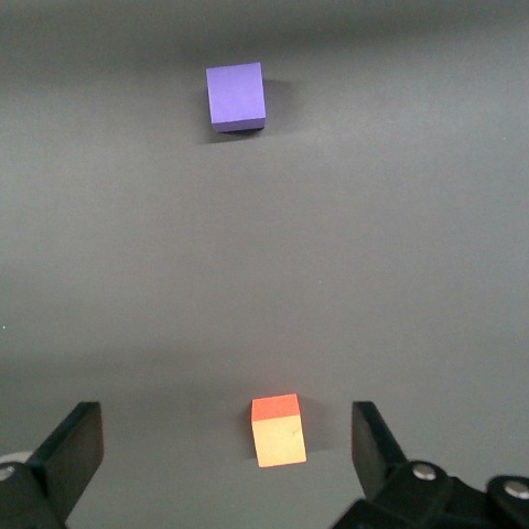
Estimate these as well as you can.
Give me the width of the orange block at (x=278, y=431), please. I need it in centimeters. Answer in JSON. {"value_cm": 6.2}
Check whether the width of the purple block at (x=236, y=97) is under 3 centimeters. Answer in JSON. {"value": false}
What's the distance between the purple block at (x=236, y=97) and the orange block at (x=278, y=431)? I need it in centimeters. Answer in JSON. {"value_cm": 40.5}
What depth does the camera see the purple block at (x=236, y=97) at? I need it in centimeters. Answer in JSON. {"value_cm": 48.2}
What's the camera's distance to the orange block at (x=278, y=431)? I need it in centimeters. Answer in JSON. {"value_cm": 53.4}
